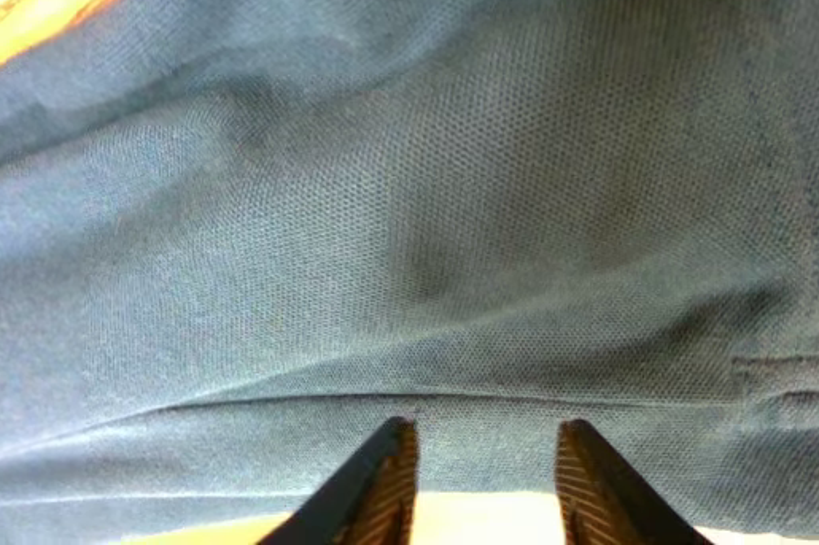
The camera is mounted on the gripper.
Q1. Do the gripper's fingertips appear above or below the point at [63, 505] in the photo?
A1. above

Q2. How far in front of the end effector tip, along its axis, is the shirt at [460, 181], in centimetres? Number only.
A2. 4.0

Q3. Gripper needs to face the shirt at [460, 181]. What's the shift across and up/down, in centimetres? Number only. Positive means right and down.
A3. (-0.6, -3.8)

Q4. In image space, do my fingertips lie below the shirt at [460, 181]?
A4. yes

